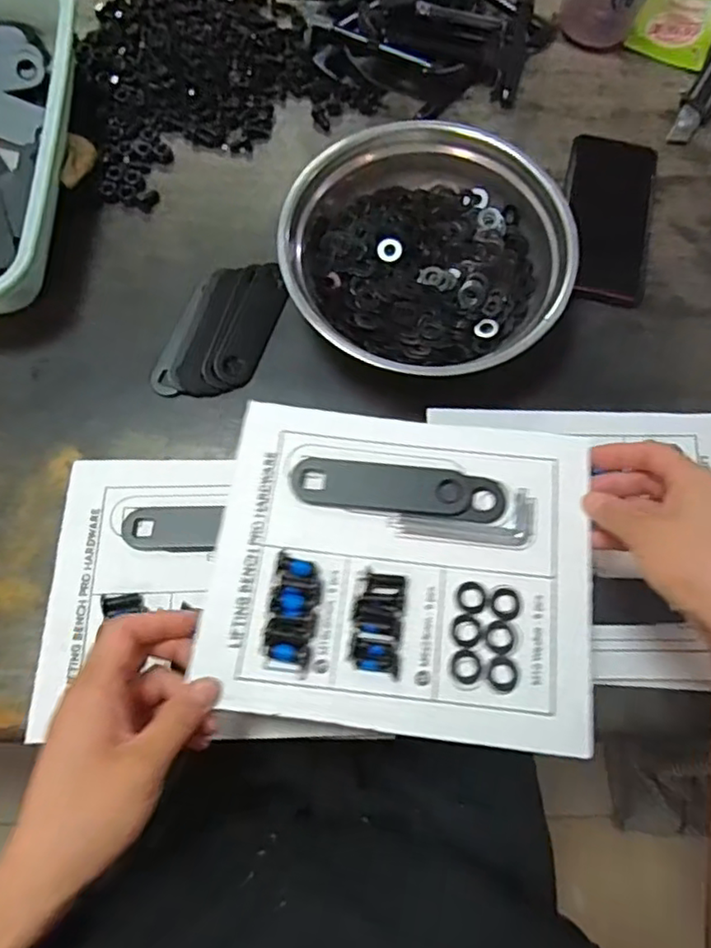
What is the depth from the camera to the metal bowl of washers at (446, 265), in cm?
49.1
